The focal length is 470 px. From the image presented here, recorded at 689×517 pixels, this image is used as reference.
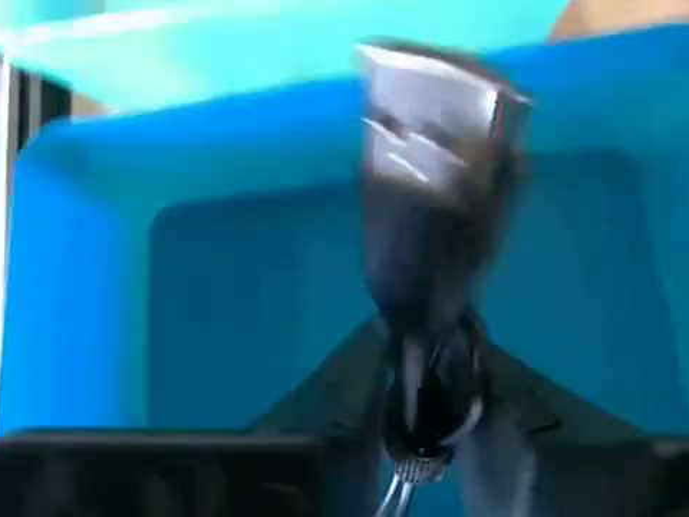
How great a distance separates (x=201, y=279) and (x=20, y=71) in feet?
0.462

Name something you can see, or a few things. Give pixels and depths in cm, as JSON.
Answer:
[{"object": "USB plug", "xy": [432, 137], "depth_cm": 6.1}]

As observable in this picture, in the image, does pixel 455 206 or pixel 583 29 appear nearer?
pixel 455 206

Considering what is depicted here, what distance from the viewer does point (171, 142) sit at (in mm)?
189

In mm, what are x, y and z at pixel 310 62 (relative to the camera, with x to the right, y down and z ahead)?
(-15, -90, 215)

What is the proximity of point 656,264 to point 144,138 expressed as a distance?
21.4 cm

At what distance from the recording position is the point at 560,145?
0.662 ft

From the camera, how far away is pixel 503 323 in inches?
7.64

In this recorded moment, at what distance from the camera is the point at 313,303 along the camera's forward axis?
0.698 ft

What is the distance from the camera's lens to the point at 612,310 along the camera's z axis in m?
0.186

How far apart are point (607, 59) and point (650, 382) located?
4.93 inches

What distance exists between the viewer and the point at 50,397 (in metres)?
0.179

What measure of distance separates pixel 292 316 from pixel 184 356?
0.054 metres

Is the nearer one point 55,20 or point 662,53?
point 662,53

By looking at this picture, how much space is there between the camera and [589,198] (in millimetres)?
197

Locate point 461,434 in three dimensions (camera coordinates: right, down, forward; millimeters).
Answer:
(20, 30, 78)

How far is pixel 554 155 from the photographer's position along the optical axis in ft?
0.671

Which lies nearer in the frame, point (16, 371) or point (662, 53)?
point (662, 53)
